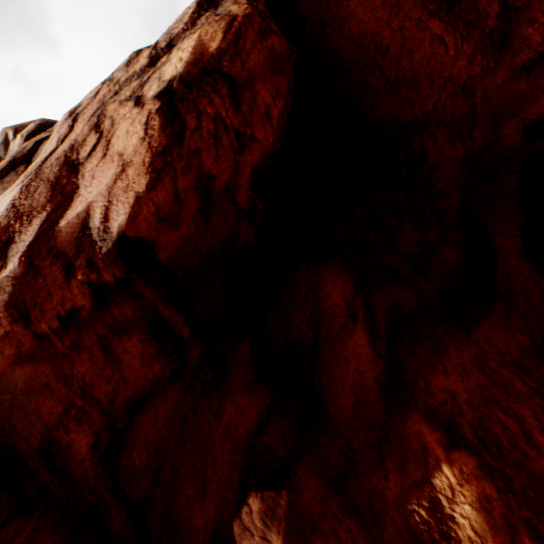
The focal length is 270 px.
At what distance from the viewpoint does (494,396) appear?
8.13 ft

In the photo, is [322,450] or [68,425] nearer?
[322,450]

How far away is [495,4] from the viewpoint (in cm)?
409

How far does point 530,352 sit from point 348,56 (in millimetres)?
4870

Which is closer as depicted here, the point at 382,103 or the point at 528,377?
the point at 528,377

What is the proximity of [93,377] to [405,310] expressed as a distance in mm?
3550

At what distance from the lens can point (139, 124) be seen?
11.0ft

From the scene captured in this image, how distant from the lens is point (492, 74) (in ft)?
13.1

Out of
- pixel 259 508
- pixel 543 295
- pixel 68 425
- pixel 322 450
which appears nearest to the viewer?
pixel 259 508

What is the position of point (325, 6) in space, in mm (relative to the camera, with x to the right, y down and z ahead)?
(926, -4631, 4742)

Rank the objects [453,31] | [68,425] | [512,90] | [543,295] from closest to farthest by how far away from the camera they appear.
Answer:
[543,295] < [68,425] < [512,90] < [453,31]

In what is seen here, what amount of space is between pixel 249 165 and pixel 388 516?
3675mm

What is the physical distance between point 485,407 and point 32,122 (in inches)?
480

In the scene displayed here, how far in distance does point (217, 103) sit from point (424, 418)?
384 centimetres

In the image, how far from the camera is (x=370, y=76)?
4324 millimetres

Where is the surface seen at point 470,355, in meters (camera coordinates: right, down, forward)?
(1.96, 0.83, 2.69)

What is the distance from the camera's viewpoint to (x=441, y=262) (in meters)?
3.41

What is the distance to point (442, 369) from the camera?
2.47m

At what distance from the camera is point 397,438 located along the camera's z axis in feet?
7.64

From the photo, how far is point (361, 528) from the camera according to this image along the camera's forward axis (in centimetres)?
215

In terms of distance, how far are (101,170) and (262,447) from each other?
361 centimetres

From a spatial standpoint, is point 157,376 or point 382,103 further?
point 382,103

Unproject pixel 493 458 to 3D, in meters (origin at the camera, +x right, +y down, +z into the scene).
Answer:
(1.73, 1.46, 2.12)
